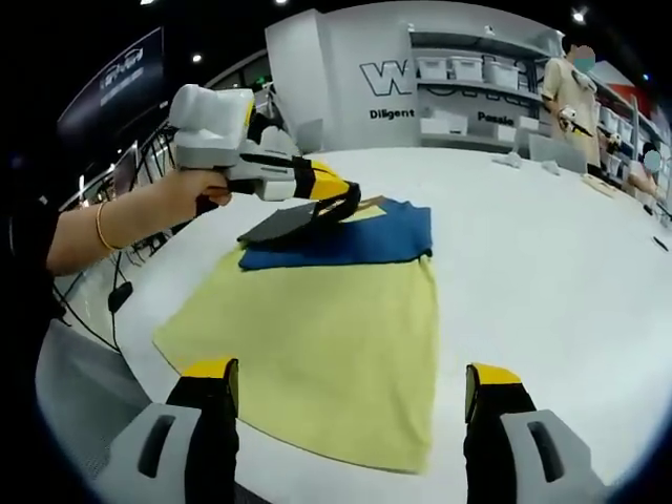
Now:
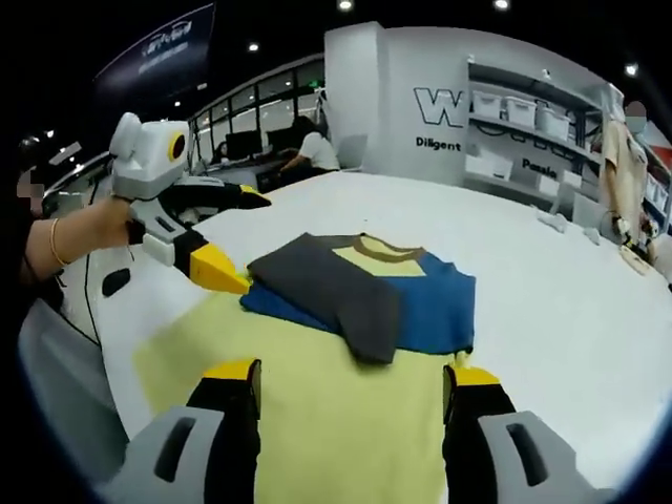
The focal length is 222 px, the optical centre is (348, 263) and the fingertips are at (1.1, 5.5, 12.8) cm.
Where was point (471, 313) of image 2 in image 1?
[428, 231]
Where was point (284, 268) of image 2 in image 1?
[269, 233]
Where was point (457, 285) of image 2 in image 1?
[413, 215]
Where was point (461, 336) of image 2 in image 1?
[421, 245]
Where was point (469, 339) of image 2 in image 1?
[428, 245]
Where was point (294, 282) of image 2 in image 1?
[281, 240]
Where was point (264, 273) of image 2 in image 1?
[254, 241]
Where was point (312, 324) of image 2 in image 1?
[303, 264]
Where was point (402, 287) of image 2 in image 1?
[368, 225]
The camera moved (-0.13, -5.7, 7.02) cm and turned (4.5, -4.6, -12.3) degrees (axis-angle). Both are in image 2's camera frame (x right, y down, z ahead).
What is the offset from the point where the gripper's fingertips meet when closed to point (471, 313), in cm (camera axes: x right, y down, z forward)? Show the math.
Same point in image 1: (428, 231)
Lens distortion: too large to triangulate
Estimated depth ≈ 24.1 cm
Right of the camera ≈ 15.4 cm
Down from the camera ≈ 6.2 cm
From the fingertips = (right, down, depth) - fingertips = (15.4, 6.2, 24.1) - (1.1, 5.5, 12.8) = (14.3, 0.7, 11.3) cm
Between the fingers? no
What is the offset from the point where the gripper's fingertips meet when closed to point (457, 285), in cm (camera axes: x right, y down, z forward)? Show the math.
Same point in image 1: (413, 215)
Lens distortion: too large to triangulate
Estimated depth ≈ 29.3 cm
Right of the camera ≈ 15.8 cm
Down from the camera ≈ 3.2 cm
From the fingertips = (right, down, depth) - fingertips = (15.8, 3.2, 29.3) - (1.1, 5.5, 12.8) = (14.7, -2.3, 16.5) cm
Between the fingers? no
